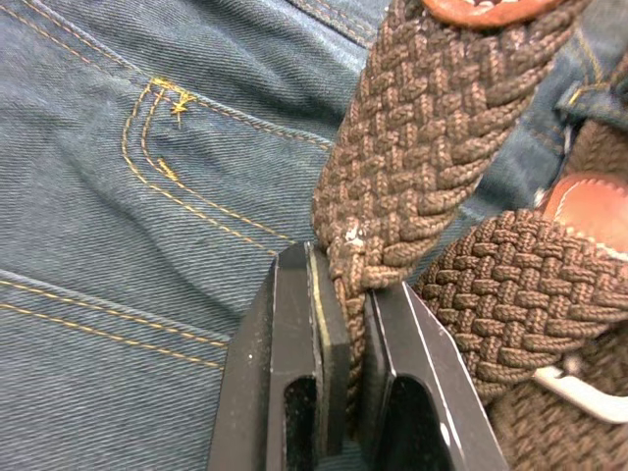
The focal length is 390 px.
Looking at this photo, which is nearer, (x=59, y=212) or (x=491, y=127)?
(x=491, y=127)

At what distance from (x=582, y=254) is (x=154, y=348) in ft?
0.35

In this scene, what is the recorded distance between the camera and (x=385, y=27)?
74 millimetres

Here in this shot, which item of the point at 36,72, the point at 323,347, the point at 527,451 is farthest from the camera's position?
the point at 36,72

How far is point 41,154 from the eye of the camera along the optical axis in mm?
127

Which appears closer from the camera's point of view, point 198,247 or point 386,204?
point 386,204

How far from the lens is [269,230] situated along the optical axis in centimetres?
11.6

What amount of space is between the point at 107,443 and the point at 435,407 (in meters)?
0.08

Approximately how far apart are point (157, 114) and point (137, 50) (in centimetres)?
3.4

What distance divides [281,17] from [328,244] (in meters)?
0.12

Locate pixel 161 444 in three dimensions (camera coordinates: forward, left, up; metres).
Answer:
(0.094, 0.037, -0.052)

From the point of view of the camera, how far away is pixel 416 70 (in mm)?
69

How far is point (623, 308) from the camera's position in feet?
0.25

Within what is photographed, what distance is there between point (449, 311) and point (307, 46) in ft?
0.38

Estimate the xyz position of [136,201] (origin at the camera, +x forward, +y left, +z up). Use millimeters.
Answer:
(119, 54, 10)

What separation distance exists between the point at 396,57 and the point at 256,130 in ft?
0.23

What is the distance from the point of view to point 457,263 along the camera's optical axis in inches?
3.81

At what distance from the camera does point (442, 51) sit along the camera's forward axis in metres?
0.07

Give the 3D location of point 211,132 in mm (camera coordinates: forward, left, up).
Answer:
(130, 34, 34)

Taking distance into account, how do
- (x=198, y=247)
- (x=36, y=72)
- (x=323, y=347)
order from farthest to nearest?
1. (x=36, y=72)
2. (x=198, y=247)
3. (x=323, y=347)

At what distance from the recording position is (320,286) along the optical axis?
0.07 m

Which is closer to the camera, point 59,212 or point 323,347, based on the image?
point 323,347

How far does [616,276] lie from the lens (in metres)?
0.08
